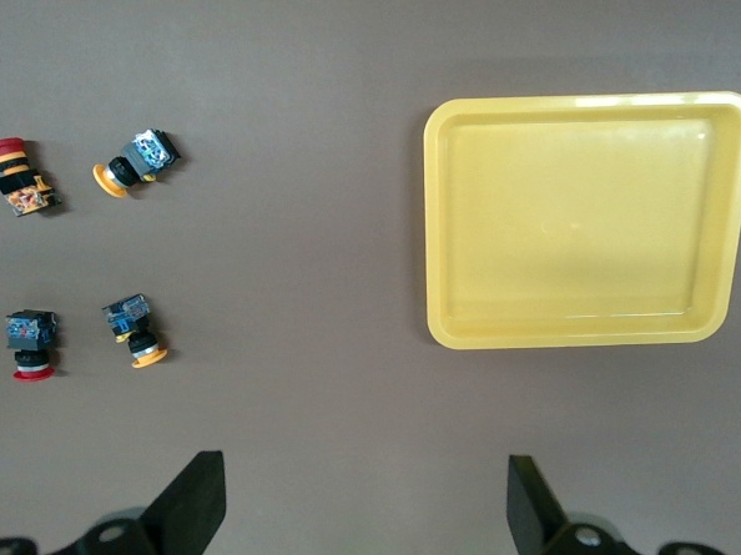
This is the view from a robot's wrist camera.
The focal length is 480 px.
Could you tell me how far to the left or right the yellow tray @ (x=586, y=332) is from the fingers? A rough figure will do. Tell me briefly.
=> 22 cm to the right.
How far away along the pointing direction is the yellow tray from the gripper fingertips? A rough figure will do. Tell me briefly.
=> About 37 cm.
